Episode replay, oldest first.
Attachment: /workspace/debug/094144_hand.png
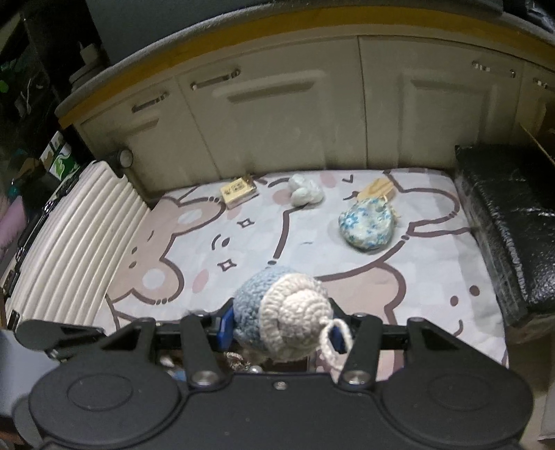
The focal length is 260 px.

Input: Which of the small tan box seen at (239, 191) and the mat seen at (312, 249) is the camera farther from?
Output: The small tan box, by depth.
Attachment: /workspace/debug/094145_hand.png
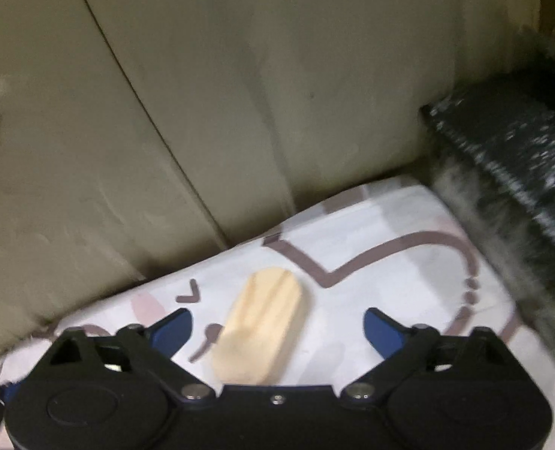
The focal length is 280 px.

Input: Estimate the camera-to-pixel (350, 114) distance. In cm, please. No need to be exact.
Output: It's roughly 20 cm from the lens.
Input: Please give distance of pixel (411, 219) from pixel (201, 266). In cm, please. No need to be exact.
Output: Straight line: 19 cm.
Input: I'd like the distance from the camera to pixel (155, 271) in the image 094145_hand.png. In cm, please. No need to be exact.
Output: Roughly 24 cm.
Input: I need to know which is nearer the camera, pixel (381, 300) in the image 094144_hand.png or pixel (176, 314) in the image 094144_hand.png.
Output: It's pixel (381, 300) in the image 094144_hand.png.
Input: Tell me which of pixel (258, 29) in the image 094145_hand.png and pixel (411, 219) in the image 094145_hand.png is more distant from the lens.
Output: pixel (411, 219) in the image 094145_hand.png
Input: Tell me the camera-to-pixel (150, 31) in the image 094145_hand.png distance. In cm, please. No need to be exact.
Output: Maybe 13 cm.
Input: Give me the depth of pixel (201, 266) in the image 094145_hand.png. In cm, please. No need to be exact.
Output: Close to 25 cm.
